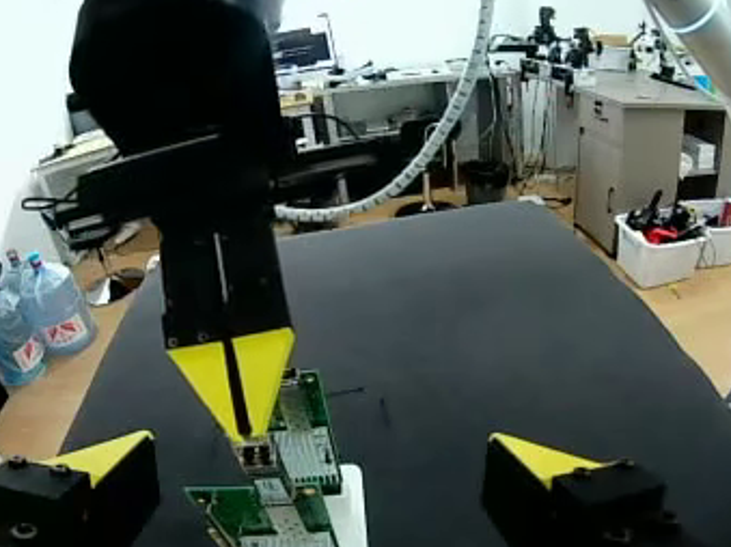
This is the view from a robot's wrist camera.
What's the camera depth reading for the spot at pixel (561, 44) in centimetres? Round it. 188
ok so the spot at pixel (587, 197) and the spot at pixel (643, 225), which one is further away from the camera in this shot spot at pixel (587, 197)
quick q: the spot at pixel (613, 138) farther from cam than the spot at pixel (553, 268)? yep
How much distance lies between the spot at pixel (643, 225) and the spot at pixel (430, 59), point to point in centimetres? Round it. 175
The spot at pixel (598, 289) — depth in centimetres? Round it. 53
At what distance from the camera does the spot at pixel (430, 59) appear in centimetres? Round it. 273
Measure how far the spot at pixel (553, 268) and the spot at pixel (598, 289) are from each other. (Unit: centimetres) Round it. 8
